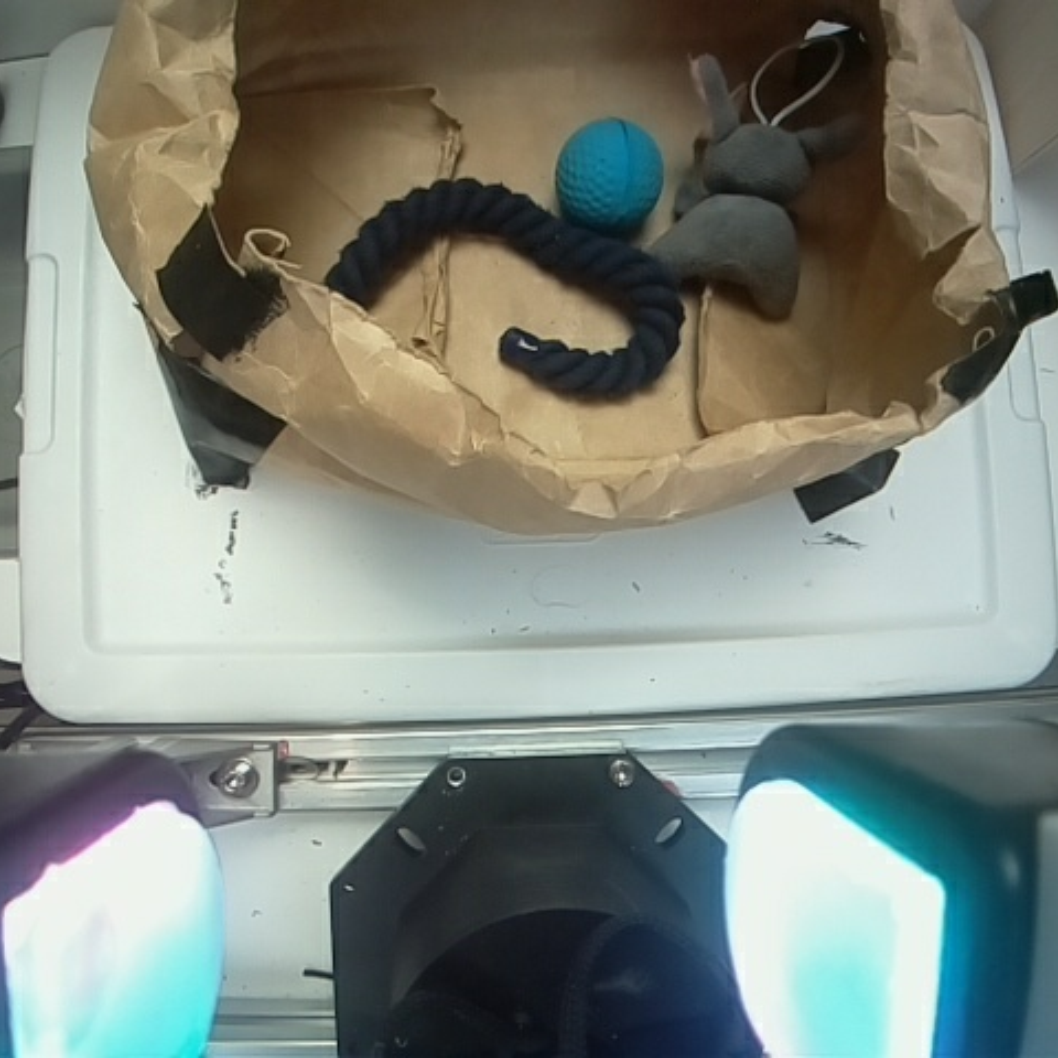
width of the round teal-blue ball: 0.038 m.
camera depth of the grey plush toy: 0.255 m.
line length the grey plush toy at pixel (732,232) to the round teal-blue ball at pixel (609,159): 0.051 m.
